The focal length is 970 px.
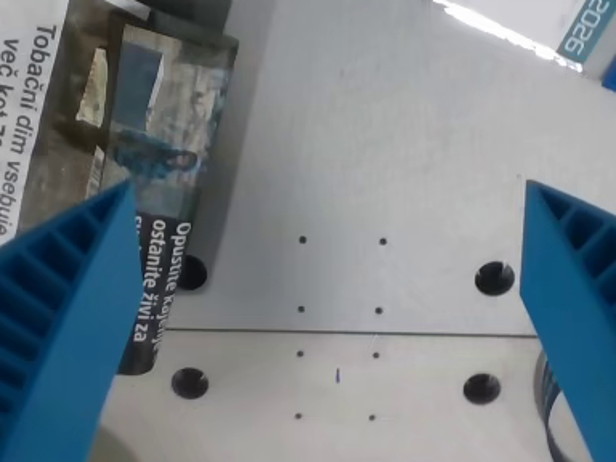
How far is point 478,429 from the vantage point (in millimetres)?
481

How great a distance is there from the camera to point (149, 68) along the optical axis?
0.374 m

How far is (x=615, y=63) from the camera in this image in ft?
1.296

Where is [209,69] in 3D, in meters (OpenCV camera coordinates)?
(-0.038, -0.062, 0.371)

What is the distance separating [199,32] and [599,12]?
16.0 centimetres

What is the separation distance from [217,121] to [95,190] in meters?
0.071

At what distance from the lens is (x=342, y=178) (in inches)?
16.60

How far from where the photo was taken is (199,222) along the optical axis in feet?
1.417

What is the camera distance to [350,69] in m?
0.399

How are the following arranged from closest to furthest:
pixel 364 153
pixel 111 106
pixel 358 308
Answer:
1. pixel 111 106
2. pixel 364 153
3. pixel 358 308

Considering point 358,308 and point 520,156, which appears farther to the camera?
point 358,308

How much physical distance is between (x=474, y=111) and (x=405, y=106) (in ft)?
0.096

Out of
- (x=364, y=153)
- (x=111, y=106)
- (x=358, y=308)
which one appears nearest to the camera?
(x=111, y=106)

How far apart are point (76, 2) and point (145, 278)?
114 mm

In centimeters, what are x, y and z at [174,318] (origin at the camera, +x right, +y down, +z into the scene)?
(-6.2, 4.1, 45.4)

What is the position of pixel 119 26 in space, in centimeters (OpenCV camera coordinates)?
(-7.4, -8.1, 38.2)

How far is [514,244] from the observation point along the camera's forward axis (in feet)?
1.428

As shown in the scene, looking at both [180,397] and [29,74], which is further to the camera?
[180,397]

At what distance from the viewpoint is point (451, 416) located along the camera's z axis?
47.8 centimetres

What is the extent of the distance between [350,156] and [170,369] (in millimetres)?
139

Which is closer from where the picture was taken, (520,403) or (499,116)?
(499,116)

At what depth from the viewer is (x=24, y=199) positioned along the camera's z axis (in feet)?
1.396

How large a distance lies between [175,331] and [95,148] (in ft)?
0.328
